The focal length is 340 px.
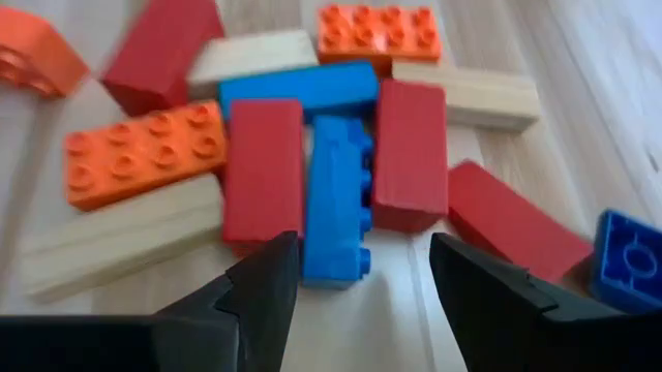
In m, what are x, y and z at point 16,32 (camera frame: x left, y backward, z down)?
(0.136, -0.142, -0.066)

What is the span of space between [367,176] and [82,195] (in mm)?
111

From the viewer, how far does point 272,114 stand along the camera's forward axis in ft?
0.449

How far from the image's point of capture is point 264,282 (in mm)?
73

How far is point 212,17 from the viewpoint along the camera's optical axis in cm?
16.2

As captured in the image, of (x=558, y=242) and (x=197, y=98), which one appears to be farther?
(x=197, y=98)

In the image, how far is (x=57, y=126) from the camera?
0.161 m

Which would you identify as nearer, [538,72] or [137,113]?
[137,113]

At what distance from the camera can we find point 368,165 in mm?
139

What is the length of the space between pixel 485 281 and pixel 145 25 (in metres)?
0.171

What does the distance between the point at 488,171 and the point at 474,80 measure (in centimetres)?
4.7

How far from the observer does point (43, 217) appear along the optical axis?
144 mm

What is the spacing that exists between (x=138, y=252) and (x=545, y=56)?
0.239 meters

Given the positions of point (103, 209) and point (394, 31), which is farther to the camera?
point (394, 31)

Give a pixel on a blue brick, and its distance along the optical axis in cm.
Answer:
[338,196], 12.4 cm

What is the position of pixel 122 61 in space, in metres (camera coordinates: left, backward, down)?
(0.091, -0.142, -0.054)

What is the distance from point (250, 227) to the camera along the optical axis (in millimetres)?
118

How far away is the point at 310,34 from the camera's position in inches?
7.68
